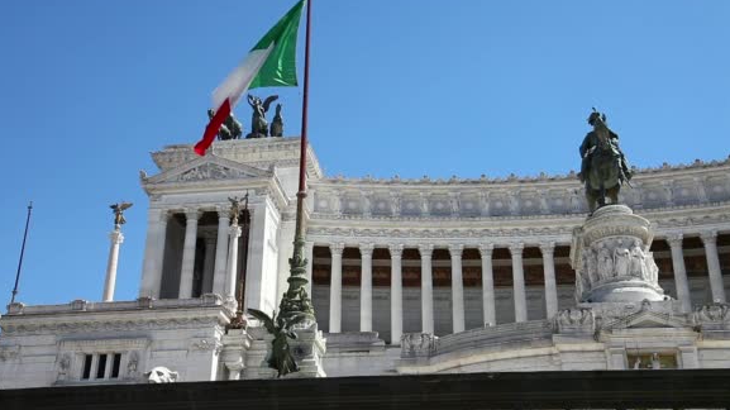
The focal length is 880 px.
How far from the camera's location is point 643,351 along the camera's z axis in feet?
103

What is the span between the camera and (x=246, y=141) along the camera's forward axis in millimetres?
72861

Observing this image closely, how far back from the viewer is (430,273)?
6986 centimetres

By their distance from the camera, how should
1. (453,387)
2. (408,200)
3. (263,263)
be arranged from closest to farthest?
(453,387)
(263,263)
(408,200)

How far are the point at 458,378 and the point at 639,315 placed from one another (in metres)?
20.0

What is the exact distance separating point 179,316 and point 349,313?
3022 cm

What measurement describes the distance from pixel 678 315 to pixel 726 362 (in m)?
2.23

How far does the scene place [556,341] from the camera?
105 feet

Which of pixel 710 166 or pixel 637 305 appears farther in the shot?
pixel 710 166

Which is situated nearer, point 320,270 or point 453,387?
point 453,387

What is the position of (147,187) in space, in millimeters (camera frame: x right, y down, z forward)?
(-16037, -1258, 65019)

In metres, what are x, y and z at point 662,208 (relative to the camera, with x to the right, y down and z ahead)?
(23.65, 0.25, 70.47)

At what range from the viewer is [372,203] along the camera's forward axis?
239ft

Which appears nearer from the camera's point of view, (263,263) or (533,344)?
(533,344)

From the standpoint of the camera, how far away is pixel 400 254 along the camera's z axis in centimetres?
6997

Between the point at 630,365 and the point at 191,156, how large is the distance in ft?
157

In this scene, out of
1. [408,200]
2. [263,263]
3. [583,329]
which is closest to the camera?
[583,329]

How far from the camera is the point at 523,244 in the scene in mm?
70655

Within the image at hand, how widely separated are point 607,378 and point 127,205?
157 ft

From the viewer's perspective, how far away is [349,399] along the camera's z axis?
1353 centimetres

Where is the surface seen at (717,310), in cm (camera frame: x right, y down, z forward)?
(1264, 378, 3173)

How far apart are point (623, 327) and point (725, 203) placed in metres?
41.7

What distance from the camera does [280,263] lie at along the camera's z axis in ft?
216
